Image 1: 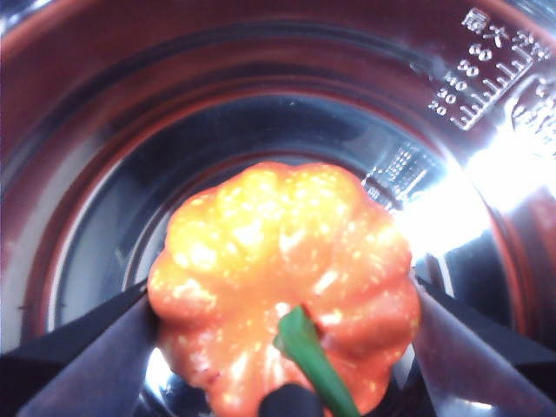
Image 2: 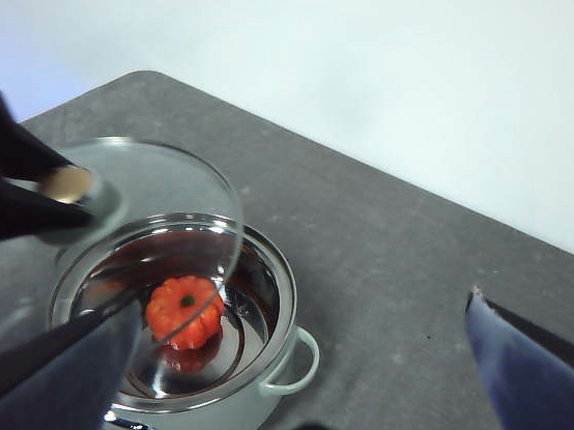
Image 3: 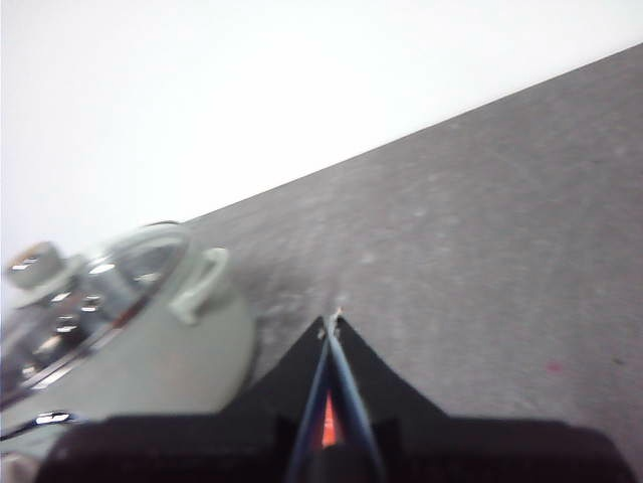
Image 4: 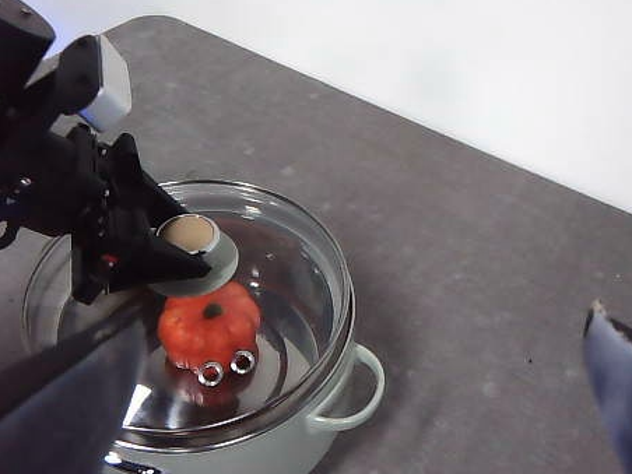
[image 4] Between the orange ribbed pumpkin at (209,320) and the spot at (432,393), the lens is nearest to the orange ribbed pumpkin at (209,320).
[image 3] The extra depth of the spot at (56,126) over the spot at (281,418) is 82.5 cm.
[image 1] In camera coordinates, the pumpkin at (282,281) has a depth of 10.7 cm.
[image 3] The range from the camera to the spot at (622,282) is 32.6 cm.
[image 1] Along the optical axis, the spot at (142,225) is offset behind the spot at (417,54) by 3.6 cm.
